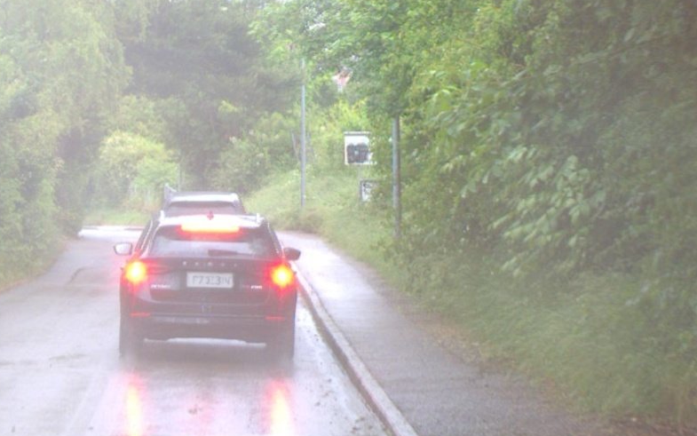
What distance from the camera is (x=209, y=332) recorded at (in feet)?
95.3

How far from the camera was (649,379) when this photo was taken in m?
20.4

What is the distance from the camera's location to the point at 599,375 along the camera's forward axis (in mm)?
22763

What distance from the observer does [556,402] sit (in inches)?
907

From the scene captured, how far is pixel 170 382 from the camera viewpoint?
1144 inches

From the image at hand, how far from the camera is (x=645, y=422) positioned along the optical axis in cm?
2074

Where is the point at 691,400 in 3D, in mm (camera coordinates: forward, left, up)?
(19828, -2230, -1181)

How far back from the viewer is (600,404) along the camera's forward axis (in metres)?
21.8

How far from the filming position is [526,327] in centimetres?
2702

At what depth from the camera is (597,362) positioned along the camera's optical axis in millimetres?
22824
